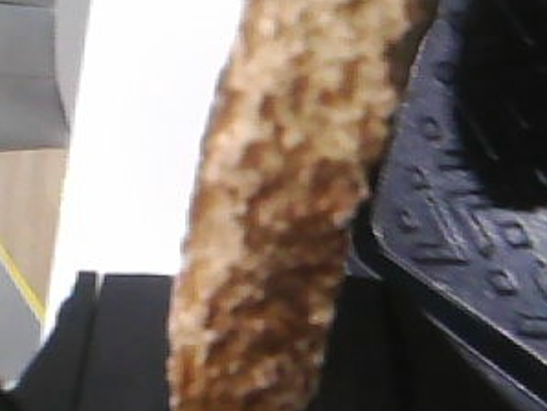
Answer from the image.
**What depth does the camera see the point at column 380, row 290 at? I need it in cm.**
around 10.9cm

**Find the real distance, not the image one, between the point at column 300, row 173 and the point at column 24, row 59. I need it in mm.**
around 1354mm

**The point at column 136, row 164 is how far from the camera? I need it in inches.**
around 18.4in

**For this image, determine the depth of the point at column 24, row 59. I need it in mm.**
around 1355mm

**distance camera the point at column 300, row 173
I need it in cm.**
around 7.6cm

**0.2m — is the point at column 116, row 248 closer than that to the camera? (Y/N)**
N

